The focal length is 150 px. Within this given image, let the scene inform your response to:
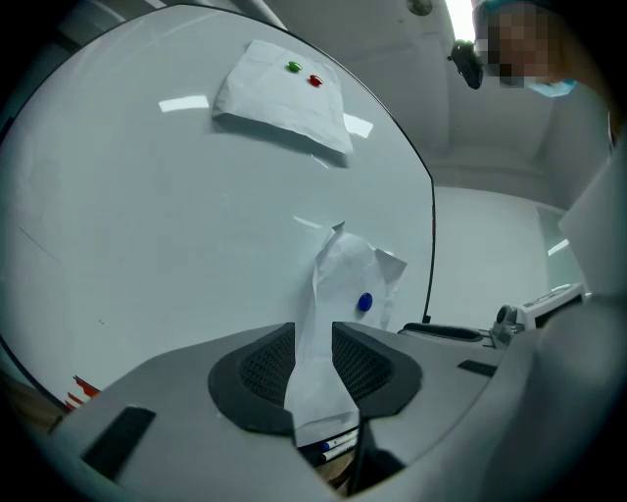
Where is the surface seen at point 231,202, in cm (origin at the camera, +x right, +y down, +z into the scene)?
(-8.0, -4.7, 12.8)

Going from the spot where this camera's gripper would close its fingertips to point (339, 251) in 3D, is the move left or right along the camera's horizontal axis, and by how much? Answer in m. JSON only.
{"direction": "right", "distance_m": 0.024}

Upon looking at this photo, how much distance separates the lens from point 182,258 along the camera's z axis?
0.338ft

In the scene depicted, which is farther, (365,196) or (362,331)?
(365,196)

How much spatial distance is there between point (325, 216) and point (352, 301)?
0.125 metres

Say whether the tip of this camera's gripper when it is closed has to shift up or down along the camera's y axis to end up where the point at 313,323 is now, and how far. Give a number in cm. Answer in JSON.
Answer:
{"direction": "down", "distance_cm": 3.4}

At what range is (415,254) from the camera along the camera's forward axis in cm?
34.0

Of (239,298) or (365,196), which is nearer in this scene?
(239,298)

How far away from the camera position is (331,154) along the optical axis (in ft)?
0.661

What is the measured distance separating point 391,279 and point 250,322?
24.0 centimetres

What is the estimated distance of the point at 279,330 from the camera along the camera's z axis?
0.097m

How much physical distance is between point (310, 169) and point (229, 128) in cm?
10.9

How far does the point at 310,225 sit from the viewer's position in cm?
17.4

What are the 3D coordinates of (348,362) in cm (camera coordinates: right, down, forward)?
(2.1, 6.9, 7.8)

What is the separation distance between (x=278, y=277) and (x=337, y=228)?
0.101m

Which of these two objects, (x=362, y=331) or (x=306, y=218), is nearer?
(x=362, y=331)

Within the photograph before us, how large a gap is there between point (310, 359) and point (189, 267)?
168 mm

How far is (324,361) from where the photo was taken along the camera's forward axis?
17.1 cm

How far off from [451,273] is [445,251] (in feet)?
0.656

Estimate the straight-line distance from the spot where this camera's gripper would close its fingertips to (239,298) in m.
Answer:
0.082

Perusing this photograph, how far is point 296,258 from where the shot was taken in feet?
0.532

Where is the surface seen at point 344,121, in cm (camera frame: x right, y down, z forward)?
(5.6, -24.8, 22.7)

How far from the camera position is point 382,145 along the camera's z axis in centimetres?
29.3

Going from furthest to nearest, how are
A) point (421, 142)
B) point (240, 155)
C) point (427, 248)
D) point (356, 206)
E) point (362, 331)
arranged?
point (421, 142), point (427, 248), point (356, 206), point (240, 155), point (362, 331)

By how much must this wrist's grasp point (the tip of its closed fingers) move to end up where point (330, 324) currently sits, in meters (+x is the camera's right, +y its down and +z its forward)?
(0.012, 0.042, 0.070)

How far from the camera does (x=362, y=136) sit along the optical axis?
253mm

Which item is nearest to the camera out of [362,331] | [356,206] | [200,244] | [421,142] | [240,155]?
[362,331]
